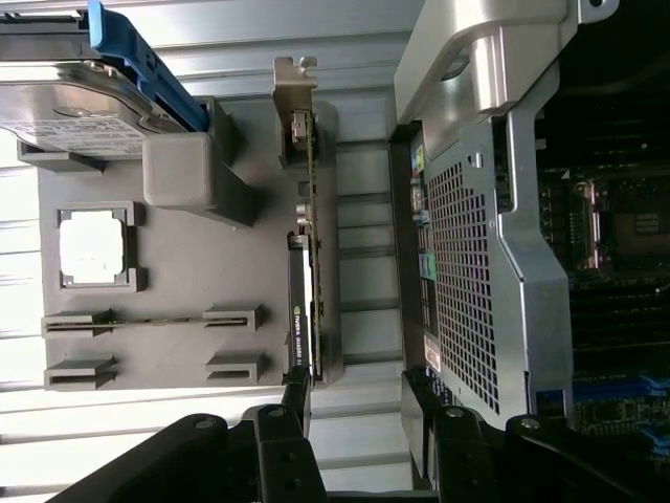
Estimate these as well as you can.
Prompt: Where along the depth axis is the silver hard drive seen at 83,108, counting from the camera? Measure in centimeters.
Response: approximately 18.8 centimetres

